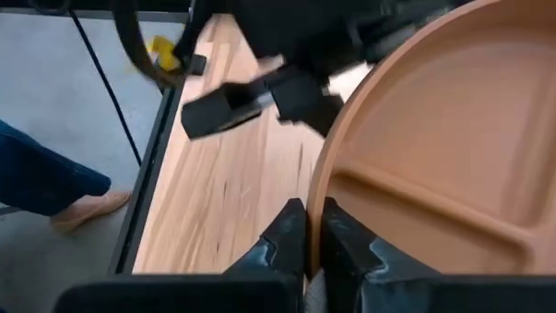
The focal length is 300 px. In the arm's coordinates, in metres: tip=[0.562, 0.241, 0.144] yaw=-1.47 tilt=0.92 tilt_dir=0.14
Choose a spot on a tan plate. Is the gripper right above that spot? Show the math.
Tan plate: pixel (445, 166)
Where the gripper would land: (306, 214)
Error right in the image ~ 0.059 m
Error up in the image ~ 0.022 m
Image right, in the arm's axes = (cos(yaw), sin(yaw)) = (cos(-1.47), sin(-1.47)) = (0.101, -0.995)
Image up, in the arm's axes = (-sin(yaw), cos(yaw)) = (0.995, 0.101)
Move = error right * image right + error up * image up = 0.059 * (0.101, -0.995) + 0.022 * (0.995, 0.101) = (0.028, -0.056) m
Goal = tip + move = (0.562, 0.241) + (0.028, -0.056) = (0.590, 0.185) m
Distance to move = sqrt(0.028**2 + (-0.056)**2) = 0.063 m
Lined up (within 0.02 m)? 0.063 >= 0.02, so no
